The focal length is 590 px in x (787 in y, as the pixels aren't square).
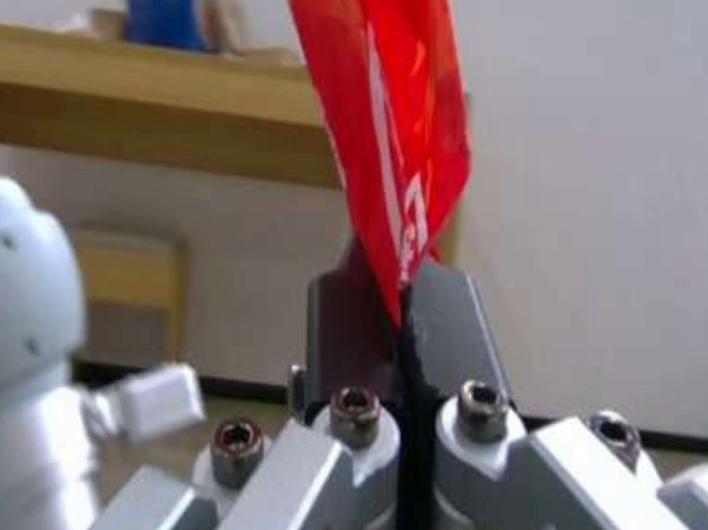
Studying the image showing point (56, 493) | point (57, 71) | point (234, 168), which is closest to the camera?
point (56, 493)

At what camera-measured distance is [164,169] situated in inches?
74.35

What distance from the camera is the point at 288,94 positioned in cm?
145.2

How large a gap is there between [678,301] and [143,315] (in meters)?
1.825

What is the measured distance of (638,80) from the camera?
2021mm

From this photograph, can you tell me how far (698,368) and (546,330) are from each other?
0.563 metres

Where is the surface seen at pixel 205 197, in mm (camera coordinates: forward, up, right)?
(1918, 167, -490)

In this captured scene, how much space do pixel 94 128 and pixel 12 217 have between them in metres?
1.594

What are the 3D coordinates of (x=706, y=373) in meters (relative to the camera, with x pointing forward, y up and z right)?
(2.126, -0.287, 1.237)

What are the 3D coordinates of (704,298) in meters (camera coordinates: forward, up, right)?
(2.113, -0.089, 1.225)

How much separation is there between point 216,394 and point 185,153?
0.607 metres

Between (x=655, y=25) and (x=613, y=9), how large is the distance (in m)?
0.154

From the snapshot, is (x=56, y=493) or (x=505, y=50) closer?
(x=56, y=493)

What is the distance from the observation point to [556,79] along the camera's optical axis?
1994mm

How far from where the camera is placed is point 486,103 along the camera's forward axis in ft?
6.501

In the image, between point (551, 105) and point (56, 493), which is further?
point (551, 105)

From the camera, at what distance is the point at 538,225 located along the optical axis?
203.5 cm

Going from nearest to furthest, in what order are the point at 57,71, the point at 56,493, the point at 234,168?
the point at 56,493
the point at 57,71
the point at 234,168

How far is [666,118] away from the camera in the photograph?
2044 millimetres

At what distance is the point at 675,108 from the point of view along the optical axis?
6.705 feet

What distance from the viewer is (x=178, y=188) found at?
6.260ft

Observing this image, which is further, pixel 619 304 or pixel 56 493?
pixel 619 304

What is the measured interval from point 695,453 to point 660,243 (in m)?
0.566
